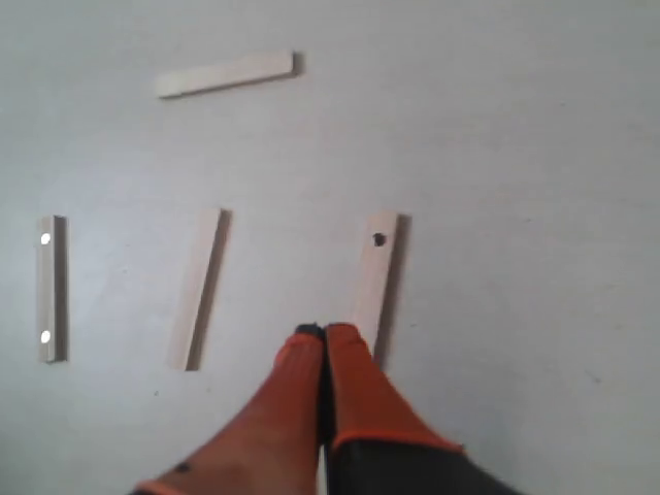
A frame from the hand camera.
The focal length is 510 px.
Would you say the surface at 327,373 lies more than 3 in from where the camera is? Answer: Yep
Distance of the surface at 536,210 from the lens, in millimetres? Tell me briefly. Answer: From the lens, the surface at 536,210 is about 287 mm away.
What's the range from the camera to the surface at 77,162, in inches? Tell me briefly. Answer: Relative to the camera, the surface at 77,162 sits at a depth of 16.3 in.
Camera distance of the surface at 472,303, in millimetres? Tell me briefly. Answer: The z-distance from the camera to the surface at 472,303 is 288 mm.
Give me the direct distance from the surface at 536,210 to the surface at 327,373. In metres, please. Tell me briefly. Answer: The 3D distance between the surface at 536,210 and the surface at 327,373 comes to 0.227 m.
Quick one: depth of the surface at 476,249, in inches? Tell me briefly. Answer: In this image, the depth of the surface at 476,249 is roughly 11.6 in.
